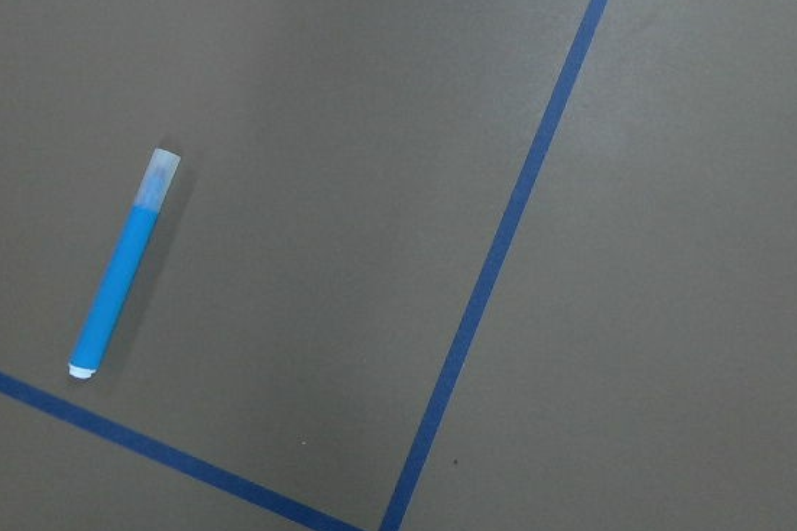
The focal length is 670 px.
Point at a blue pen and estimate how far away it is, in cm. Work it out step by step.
Pixel: (88, 353)
Endpoints: (78, 378), (169, 153)
Size in pixels = sqrt((169 - 78)**2 + (378 - 153)**2) = 243 px
True size ~ 13.3 cm
Distance from the camera = focal length * true size / size in pixels = 670 * 13.3 / 243 = 36.7 cm
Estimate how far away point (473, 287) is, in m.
0.39
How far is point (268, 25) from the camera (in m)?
0.41
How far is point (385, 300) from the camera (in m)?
0.39
